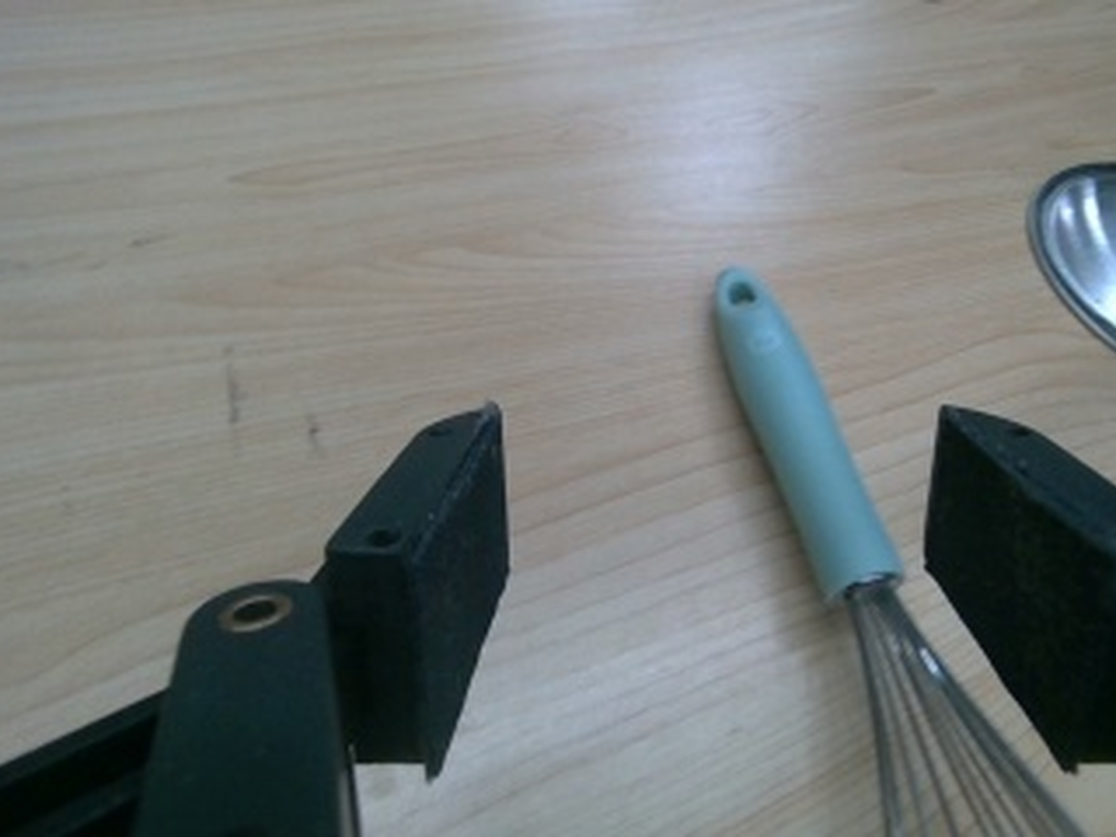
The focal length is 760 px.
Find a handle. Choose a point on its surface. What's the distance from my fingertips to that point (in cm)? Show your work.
Where the fingertips would meet: at (703, 469), depth ≈ 11.4 cm
Handle: at (800, 434), depth ≈ 21.9 cm
Ahead = object depth − fingertip depth = 21.9 − 11.4 = 10.5 cm
Right of the fingertips ≈ 3.7 cm
Down from the fingertips ≈ -0.3 cm
Distance = √(ahead² + right² + down²) = √(10.5² + 3.7² + (-0.3)²) = 11.1 cm
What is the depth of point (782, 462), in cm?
21.9
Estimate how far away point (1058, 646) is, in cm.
7.6
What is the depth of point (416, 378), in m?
0.239
